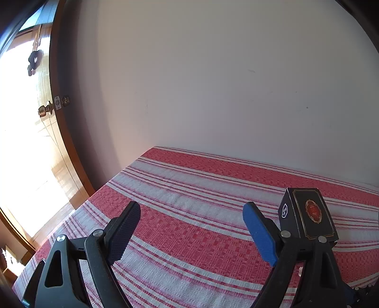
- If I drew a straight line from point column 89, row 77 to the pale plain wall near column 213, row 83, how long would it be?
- about 0.464 m
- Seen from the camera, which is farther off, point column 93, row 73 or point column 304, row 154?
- point column 93, row 73
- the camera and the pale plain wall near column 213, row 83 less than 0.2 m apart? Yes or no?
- no
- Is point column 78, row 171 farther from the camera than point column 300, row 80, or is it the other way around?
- point column 78, row 171
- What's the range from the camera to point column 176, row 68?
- about 0.265 m
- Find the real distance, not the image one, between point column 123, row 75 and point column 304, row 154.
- about 0.493 m
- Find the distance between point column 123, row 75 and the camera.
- about 0.322 m
